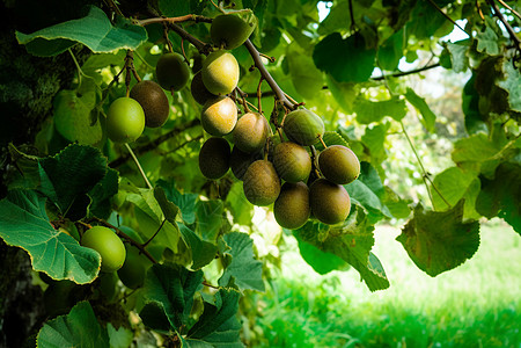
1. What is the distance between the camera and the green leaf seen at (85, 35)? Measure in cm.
65.1
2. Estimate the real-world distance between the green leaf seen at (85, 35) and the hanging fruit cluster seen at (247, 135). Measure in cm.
20.7
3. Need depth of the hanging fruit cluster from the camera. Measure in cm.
73.4
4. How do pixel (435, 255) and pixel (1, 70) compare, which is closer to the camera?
pixel (1, 70)
